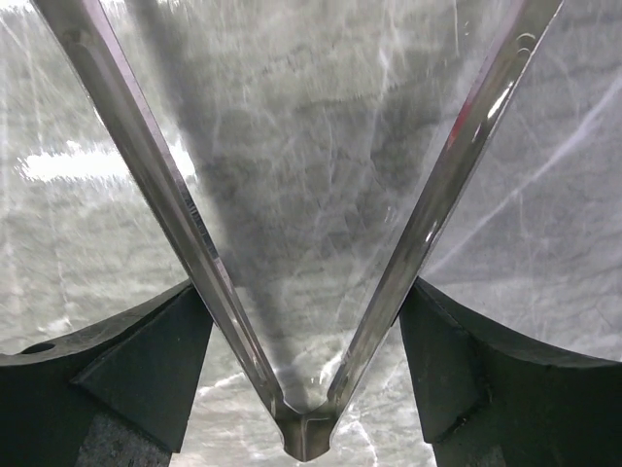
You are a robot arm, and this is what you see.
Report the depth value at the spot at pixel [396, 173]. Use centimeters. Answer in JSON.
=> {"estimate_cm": 13}
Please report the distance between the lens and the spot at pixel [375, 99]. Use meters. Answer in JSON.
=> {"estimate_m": 0.11}
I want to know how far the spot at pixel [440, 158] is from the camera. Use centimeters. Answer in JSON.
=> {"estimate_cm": 12}
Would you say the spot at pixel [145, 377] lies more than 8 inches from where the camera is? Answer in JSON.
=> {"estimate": false}
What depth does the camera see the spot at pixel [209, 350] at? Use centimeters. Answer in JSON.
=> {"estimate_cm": 18}
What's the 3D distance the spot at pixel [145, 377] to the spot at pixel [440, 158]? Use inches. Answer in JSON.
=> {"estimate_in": 4}
